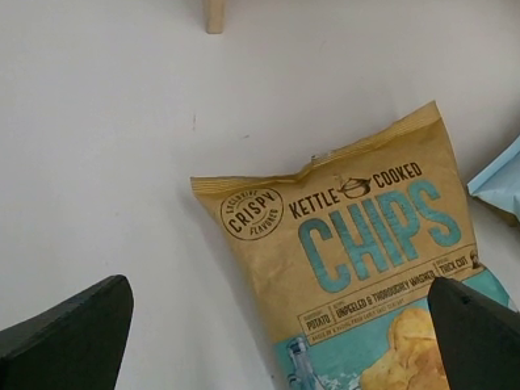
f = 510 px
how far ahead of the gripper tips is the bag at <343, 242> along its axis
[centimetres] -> 14.0 centimetres
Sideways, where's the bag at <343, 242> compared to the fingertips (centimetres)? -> Right: 3.7 centimetres
